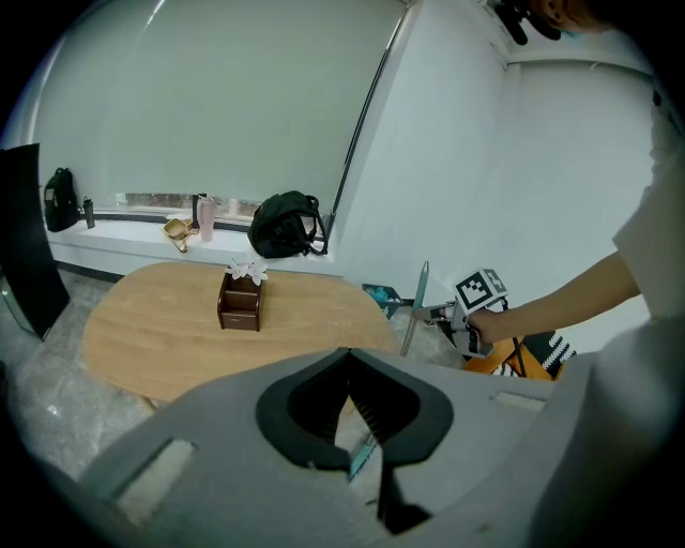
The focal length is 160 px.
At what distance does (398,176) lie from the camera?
2.701 ft

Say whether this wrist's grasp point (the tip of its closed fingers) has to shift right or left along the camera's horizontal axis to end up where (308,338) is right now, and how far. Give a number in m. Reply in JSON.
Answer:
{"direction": "left", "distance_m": 0.103}

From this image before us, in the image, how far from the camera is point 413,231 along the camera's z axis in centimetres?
105.8

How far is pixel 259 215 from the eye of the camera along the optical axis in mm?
721

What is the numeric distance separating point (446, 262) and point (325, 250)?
1.11 metres

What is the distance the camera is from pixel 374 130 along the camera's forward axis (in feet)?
2.24

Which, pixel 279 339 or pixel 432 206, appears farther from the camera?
pixel 432 206

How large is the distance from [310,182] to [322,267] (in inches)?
21.29

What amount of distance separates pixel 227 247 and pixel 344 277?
2.437 ft

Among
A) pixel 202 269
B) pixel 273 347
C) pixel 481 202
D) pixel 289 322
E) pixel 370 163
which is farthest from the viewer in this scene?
pixel 481 202

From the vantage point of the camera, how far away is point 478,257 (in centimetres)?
106.9

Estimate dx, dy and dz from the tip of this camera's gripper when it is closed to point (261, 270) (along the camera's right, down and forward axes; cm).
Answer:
(-22.7, -5.6, 29.7)

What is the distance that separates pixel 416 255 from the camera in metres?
1.19

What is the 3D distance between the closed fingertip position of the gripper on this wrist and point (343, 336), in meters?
0.38

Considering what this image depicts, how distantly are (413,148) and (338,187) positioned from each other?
0.52 meters

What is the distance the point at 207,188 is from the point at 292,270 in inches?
28.95

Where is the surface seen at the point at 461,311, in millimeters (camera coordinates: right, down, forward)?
(219, 76, 256)

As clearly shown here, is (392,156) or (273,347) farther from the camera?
(392,156)

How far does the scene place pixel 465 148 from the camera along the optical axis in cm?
81.0

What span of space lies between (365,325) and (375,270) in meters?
0.66

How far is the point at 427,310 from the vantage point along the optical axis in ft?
1.08

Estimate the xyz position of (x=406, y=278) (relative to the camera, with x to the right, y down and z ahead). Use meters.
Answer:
(0.520, 0.062, 1.290)

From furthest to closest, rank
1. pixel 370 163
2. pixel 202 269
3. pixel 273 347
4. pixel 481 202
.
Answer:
1. pixel 481 202
2. pixel 370 163
3. pixel 202 269
4. pixel 273 347

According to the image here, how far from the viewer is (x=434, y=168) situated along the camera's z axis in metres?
0.85

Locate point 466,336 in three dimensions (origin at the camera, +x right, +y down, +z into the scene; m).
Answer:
(0.234, 0.125, 0.253)

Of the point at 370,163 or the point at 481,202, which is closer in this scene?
the point at 370,163

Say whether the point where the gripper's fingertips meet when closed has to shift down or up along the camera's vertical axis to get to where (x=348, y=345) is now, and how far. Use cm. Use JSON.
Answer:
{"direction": "down", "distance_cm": 15.7}
